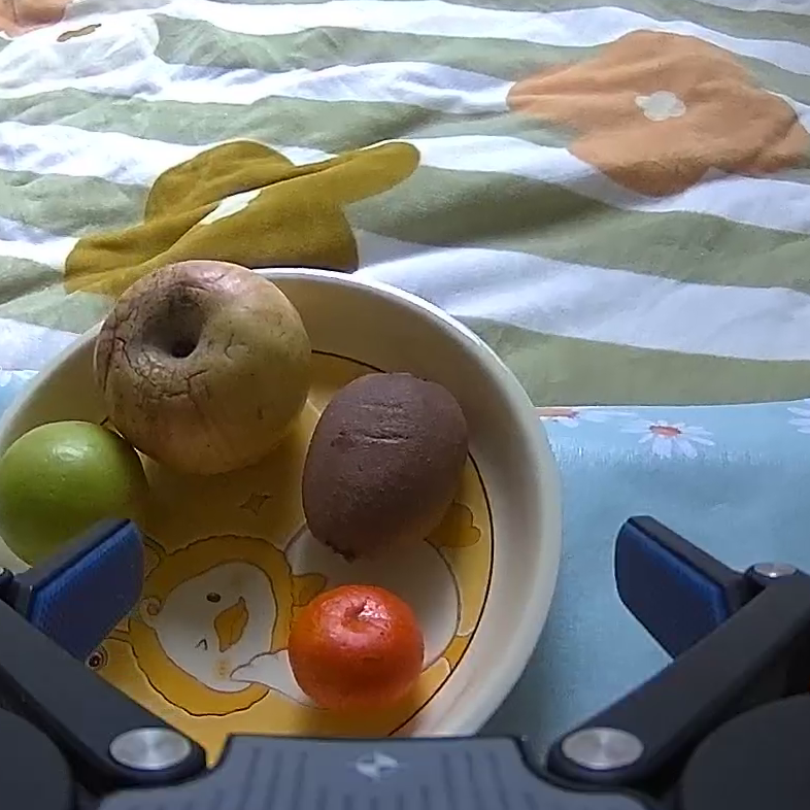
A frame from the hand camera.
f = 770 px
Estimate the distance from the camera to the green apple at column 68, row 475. Roughly 222 mm from the viewpoint.
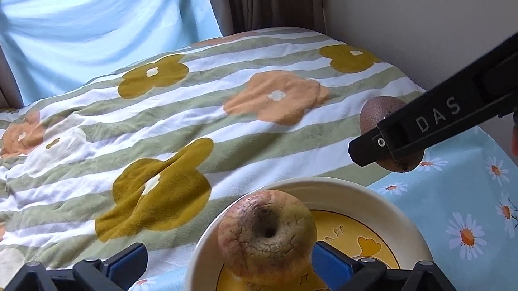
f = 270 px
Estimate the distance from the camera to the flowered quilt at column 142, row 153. Roughly 636 mm from the viewpoint.
